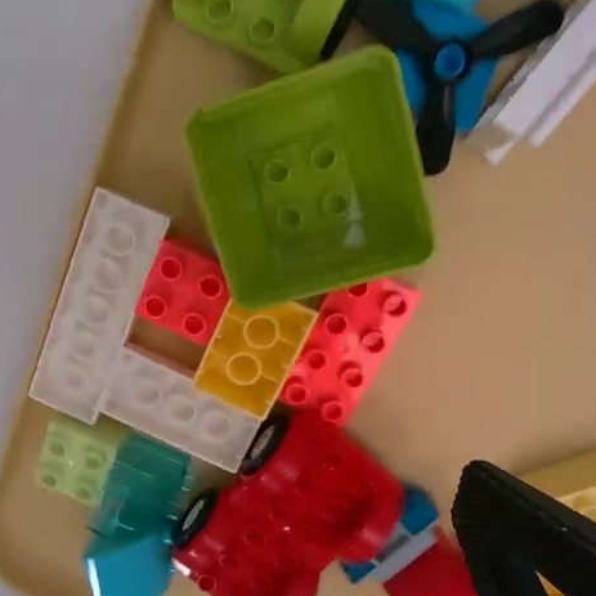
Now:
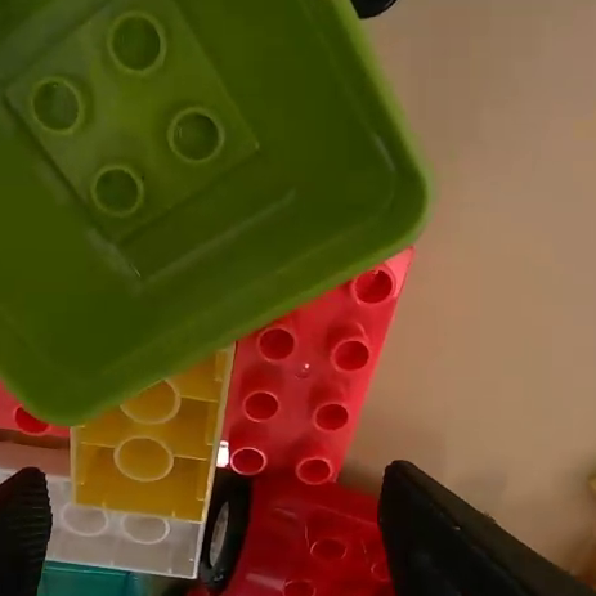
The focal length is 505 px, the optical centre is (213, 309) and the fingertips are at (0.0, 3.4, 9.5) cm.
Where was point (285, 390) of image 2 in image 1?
[332, 355]
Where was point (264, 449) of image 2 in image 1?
[308, 389]
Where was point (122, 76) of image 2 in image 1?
[309, 166]
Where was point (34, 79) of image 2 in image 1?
[268, 157]
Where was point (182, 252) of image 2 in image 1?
[308, 256]
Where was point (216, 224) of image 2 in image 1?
[329, 247]
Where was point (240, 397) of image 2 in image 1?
[307, 351]
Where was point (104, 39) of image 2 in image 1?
[309, 151]
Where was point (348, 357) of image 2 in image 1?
[372, 345]
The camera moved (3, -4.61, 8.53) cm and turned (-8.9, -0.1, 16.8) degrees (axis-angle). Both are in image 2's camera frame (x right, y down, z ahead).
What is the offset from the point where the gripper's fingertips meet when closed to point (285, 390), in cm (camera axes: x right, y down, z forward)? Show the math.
Same point in image 1: (332, 355)
Lens distortion: small
Without the rotation = (332, 355) rotated by (8.9, 0.1, -16.8) degrees = (330, 241)
Parallax in y = 241 - 390 = -149 px
Pixels from centre = 241 - 309 = -68 px
Depth = (focal length * move down - pixels from centre * move ahead) / parallax = (505 * (-4.61) - (-68) * 8.53) / (-149) = (-2328.05 - (-580.04)) / (-149) = -1748.01 / (-149) = 11.7 cm
Right of the camera = (x - centre x) * depth / focal length = (285 - 213) * 11.7 / 505 = 1.7 cm
Down from the camera = (y - centre y) * depth / focal length = (390 - 309) * 11.7 / 505 = 1.9 cm
From the fingertips = (right, down, depth) - fingertips = (1.7, 1.9, 11.7) - (0.0, 3.4, 9.5) = (1.7, -1.5, 2.2) cm
Between the fingers? no
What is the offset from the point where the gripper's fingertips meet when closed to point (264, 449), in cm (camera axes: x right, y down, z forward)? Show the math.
Same point in image 1: (308, 389)
Lens distortion: small
Without the rotation = (308, 389) rotated by (8.9, 0.1, -16.8) degrees = (316, 280)
Parallax in y = 280 - 449 = -169 px
Pixels from centre = 280 - 309 = -29 px
Depth = (focal length * move down - pixels from centre * move ahead) / parallax = (505 * (-4.61) - (-29) * 8.53) / (-169) = (-2328.05 - (-247.37)) / (-169) = -2080.68 / (-169) = 12.3 cm
Right of the camera = (x - centre x) * depth / focal length = (264 - 213) * 12.3 / 505 = 1.2 cm
Down from the camera = (y - centre y) * depth / focal length = (449 - 309) * 12.3 / 505 = 3.4 cm
From the fingertips = (right, down, depth) - fingertips = (1.2, 3.4, 12.3) - (0.0, 3.4, 9.5) = (1.2, 0.0, 2.8) cm
Between the fingers? no
